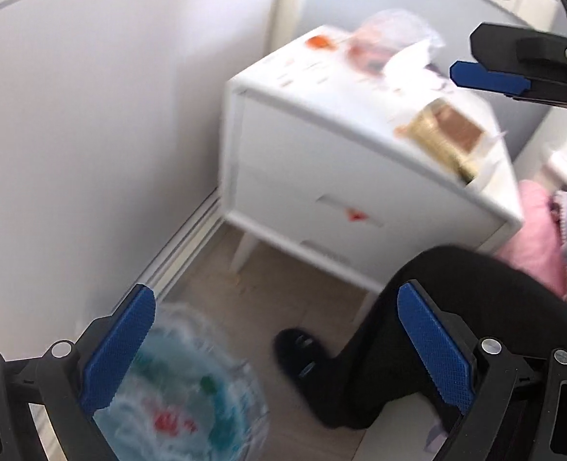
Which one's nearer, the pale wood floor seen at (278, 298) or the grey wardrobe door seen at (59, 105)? the grey wardrobe door
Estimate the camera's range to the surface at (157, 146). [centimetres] about 42.3 centimetres
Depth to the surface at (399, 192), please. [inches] about 12.9 inches
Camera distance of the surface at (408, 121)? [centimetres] about 32.1 centimetres
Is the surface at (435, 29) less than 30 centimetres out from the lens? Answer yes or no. no
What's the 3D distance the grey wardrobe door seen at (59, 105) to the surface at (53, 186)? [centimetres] about 9.7 centimetres
